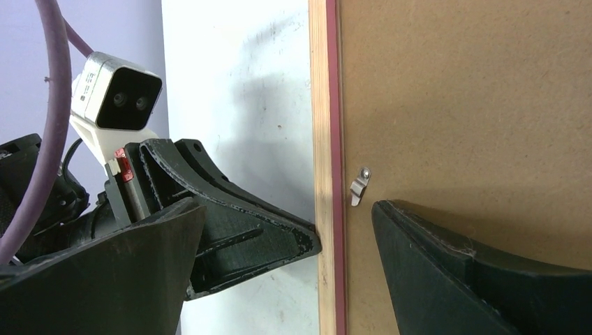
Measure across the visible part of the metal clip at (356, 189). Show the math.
Actual size ≈ 2.4 cm
Endpoints: (350, 204), (366, 167)
Size in pixels = √((366 − 350)² + (204 − 167)²) = 40 px
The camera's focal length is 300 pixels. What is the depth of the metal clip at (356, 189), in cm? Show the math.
Depth = focal length × actual size ÷ size in pixels = 300 × 2.4 ÷ 40 = 18.0 cm
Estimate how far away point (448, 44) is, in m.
0.126
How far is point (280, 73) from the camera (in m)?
0.229
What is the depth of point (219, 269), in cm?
18.3
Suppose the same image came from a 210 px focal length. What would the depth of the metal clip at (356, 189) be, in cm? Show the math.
Depth = focal length × actual size ÷ size in pixels = 210 × 2.4 ÷ 40 = 12.6 cm
